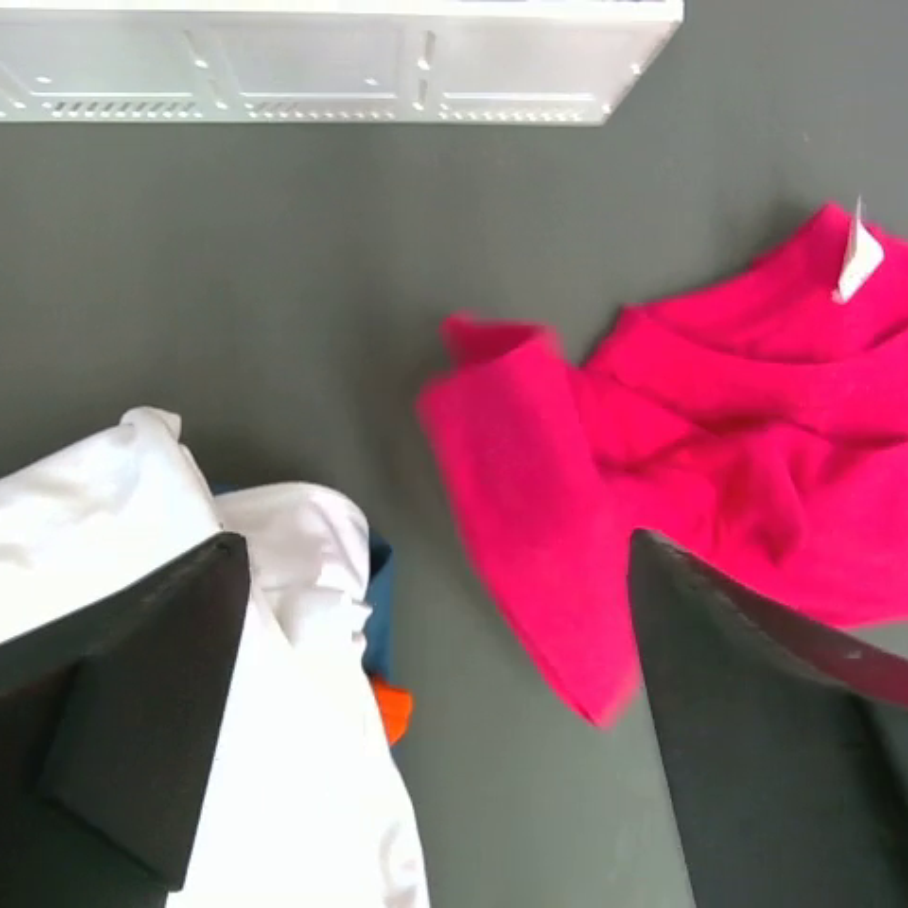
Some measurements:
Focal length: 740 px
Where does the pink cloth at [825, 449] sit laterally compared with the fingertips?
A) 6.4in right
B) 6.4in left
A)

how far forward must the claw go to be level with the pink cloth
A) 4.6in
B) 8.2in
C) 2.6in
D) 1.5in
A)

